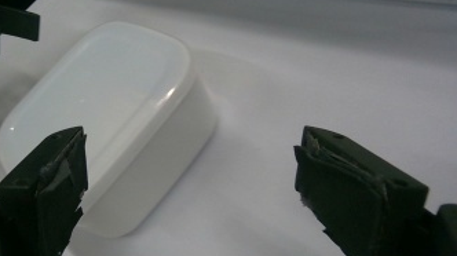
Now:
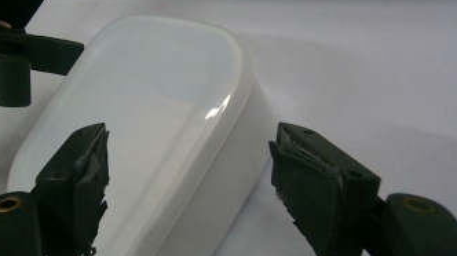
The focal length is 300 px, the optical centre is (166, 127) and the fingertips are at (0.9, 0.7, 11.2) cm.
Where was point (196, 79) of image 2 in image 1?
[154, 75]
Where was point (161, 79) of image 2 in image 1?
[130, 71]
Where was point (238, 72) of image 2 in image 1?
[184, 74]
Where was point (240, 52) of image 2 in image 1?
[188, 60]
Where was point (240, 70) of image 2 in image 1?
[185, 73]
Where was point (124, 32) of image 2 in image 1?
[109, 33]
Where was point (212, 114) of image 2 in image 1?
[158, 103]
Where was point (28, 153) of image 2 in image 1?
[13, 122]
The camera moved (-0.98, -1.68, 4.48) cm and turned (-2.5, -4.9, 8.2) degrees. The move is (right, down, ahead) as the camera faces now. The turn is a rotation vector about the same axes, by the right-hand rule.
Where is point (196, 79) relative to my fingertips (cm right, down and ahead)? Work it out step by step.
Match in image 1: (154, 75)
Lens distortion: small
Without the rotation = (154, 75) rotated by (2.5, 4.9, -8.2) degrees = (171, 62)
Parallax in x = 171 - 196 = -25 px
Pixels from centre = 171 - 166 = 5 px
Depth = (focal length · move right - pixels from centre · move ahead) / parallax = (300 · (-0.98) - 5 · 4.48) / (-25) = (-294 - 22.4) / (-25) = -316.4 / (-25) = 12.7 cm
Right of the camera = (x - centre x) · depth / focal length = (196 - 166) · 12.7 / 300 = 1.3 cm
Down from the camera = (y - centre y) · depth / focal length = (79 - 127) · 12.7 / 300 = -2.0 cm
Offset = (right, down, depth) - fingertips = (1.3, -2.0, 12.7) - (0.9, 0.7, 11.2) = (0.4, -2.7, 1.5) cm
Between the fingers? no
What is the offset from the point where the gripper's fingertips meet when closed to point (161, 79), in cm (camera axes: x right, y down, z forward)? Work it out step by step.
Match in image 1: (130, 71)
Lens distortion: small
Without the rotation = (130, 71) rotated by (2.5, 4.9, -8.2) degrees = (147, 62)
Parallax in y = 62 - 79 = -17 px
Pixels from centre = 62 - 127 = -65 px
Depth = (focal length · move down - pixels from centre · move ahead) / parallax = (300 · (-1.68) - (-65) · 4.48) / (-17) = (-504 - (-291.2)) / (-17) = -212.8 / (-17) = 12.5 cm
Right of the camera = (x - centre x) · depth / focal length = (161 - 166) · 12.5 / 300 = -0.2 cm
Down from the camera = (y - centre y) · depth / focal length = (79 - 127) · 12.5 / 300 = -2.0 cm
Offset = (right, down, depth) - fingertips = (-0.2, -2.0, 12.5) - (0.9, 0.7, 11.2) = (-1.1, -2.7, 1.3) cm
Between the fingers? no
